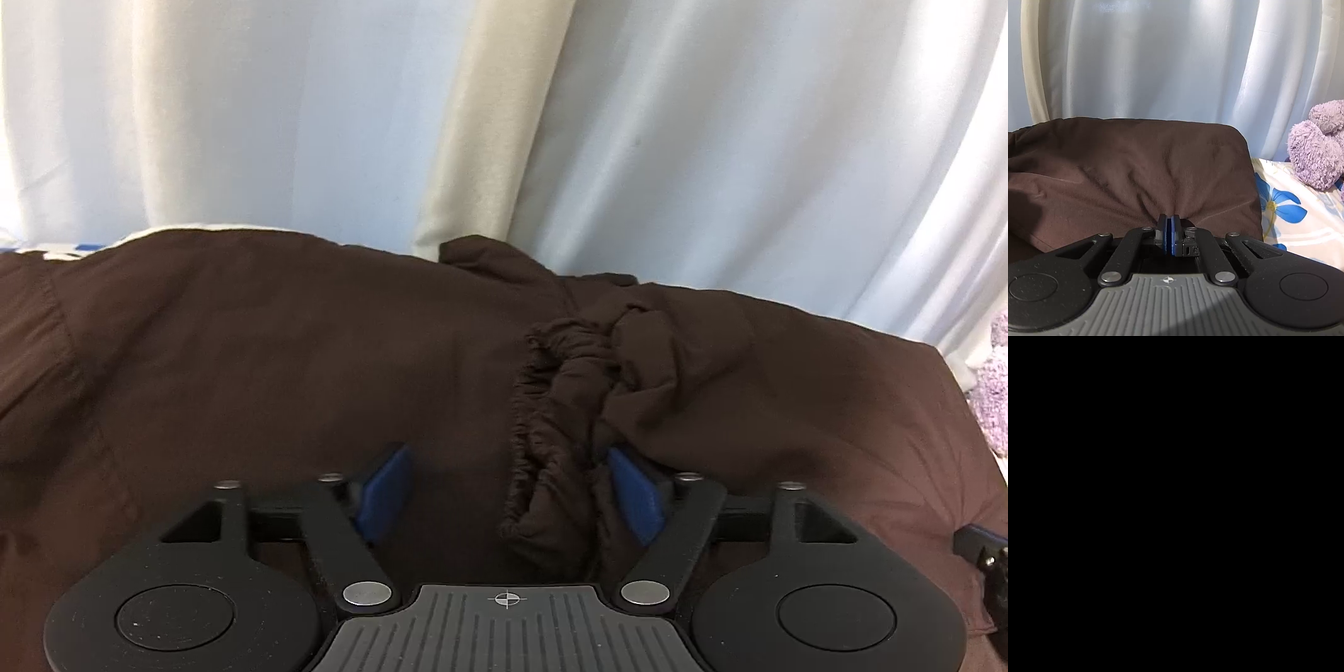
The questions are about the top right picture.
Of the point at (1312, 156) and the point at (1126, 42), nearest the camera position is the point at (1312, 156).
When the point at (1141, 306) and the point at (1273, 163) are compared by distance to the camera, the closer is the point at (1141, 306).
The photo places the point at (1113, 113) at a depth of 12.7 inches.
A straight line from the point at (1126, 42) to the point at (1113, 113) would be 5.1 inches long.
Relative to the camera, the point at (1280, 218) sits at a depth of 7.1 inches.
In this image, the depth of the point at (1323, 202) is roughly 8.0 inches.
